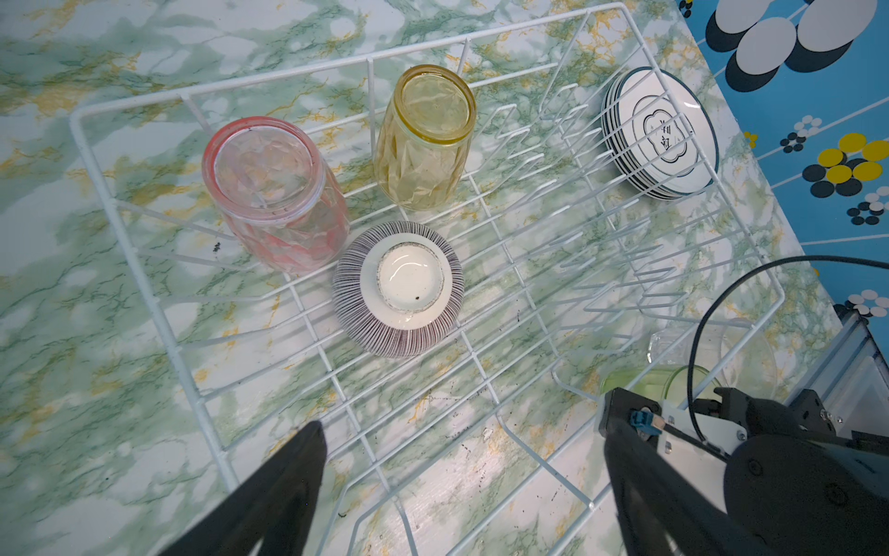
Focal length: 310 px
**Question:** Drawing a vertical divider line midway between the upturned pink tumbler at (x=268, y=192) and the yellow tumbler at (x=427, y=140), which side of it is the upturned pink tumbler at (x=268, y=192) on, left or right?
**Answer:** left

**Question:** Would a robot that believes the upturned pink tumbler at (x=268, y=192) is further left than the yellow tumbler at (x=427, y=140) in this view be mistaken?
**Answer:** no

